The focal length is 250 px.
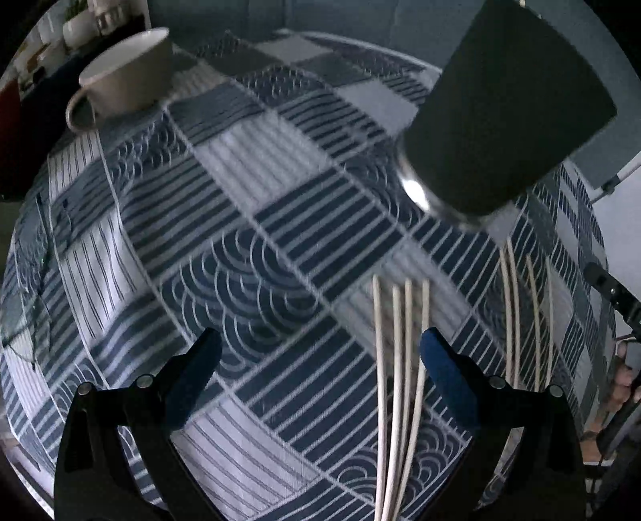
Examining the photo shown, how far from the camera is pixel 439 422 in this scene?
0.414 ft

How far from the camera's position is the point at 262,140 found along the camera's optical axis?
17.0cm

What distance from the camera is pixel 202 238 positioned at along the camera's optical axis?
0.138 metres

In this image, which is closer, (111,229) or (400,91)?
(111,229)

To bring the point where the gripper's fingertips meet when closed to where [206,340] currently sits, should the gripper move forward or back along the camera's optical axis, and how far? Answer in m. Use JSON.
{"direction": "back", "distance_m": 0.036}

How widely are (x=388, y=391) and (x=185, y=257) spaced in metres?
0.146

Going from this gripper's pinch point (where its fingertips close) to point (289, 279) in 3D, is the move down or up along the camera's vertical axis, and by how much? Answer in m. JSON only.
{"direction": "up", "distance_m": 0.024}

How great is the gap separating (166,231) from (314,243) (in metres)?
0.097

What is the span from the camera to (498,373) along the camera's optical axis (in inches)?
5.63

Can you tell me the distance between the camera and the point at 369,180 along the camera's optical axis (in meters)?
0.174

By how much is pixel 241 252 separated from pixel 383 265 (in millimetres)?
88

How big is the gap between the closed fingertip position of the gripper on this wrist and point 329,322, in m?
0.009

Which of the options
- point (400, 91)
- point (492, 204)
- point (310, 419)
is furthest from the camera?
point (400, 91)

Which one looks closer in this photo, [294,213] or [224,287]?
[224,287]

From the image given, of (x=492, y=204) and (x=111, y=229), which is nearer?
(x=111, y=229)

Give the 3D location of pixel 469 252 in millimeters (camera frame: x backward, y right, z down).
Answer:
(-171, 120, -7)

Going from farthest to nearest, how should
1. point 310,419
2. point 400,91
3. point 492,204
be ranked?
point 400,91
point 492,204
point 310,419

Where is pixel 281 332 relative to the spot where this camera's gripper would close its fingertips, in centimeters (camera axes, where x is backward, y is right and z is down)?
(0.0, -2.1, 0.4)

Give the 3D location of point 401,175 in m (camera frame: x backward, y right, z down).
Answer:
(-0.179, 0.064, -0.068)

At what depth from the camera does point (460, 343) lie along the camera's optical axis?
146 millimetres

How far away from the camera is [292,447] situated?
4.32 inches

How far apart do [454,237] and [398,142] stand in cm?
9.4

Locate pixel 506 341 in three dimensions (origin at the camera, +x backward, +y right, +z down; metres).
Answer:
(-0.152, 0.154, 0.066)

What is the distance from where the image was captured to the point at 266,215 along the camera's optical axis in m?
0.151

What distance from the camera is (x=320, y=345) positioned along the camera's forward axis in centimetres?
13.2

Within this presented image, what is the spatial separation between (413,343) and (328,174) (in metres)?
0.128

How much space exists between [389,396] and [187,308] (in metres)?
0.129
